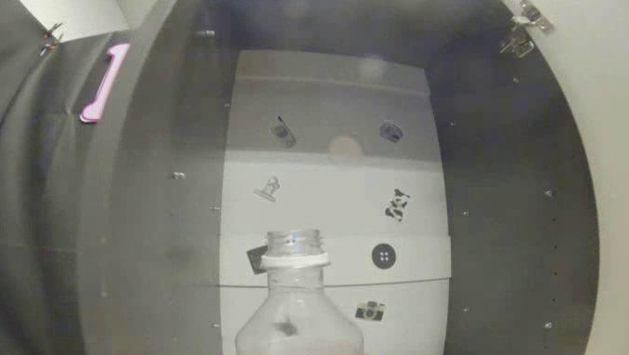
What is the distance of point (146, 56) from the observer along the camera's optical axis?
136mm

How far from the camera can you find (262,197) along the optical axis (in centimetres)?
43.6

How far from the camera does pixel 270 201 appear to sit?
1.433 ft

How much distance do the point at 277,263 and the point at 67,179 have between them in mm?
729

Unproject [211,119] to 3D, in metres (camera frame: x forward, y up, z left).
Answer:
(0.337, 0.082, 0.121)

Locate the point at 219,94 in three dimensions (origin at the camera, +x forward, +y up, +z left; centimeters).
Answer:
(37.4, 13.0, 12.6)

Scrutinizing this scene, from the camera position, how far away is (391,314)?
402mm

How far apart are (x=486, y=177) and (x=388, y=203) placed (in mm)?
165

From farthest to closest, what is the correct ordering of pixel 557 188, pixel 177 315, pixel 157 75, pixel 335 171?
pixel 335 171 > pixel 557 188 > pixel 177 315 > pixel 157 75

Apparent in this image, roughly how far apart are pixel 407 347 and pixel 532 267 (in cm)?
25.2

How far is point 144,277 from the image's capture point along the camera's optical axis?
141 mm

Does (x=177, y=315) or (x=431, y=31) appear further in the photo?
(x=431, y=31)

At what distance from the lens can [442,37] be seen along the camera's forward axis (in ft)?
1.424

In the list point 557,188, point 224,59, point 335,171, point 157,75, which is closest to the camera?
point 157,75

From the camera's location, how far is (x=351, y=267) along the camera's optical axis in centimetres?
41.8

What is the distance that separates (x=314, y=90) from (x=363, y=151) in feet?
0.511

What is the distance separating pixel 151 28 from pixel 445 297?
53.8 centimetres

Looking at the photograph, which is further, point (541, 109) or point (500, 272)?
point (500, 272)

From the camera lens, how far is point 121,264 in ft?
0.379

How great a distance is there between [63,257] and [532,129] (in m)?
0.896

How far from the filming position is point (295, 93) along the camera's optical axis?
1.690ft

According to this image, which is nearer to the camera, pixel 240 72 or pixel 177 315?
pixel 177 315

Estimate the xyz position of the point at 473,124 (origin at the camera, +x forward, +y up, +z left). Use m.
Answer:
(0.414, 0.100, -0.248)
